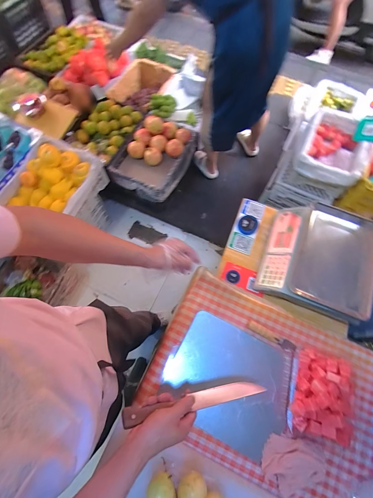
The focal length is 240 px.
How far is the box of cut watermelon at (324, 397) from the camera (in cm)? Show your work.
Edges: (315, 349), (315, 436)
Actual span ≈ 19.2 cm
Span in the image = 436 - 349 = 87 px
Distance from the camera = focal length × actual span / span in the image = 240 × 19.2 / 87 = 53.0 cm
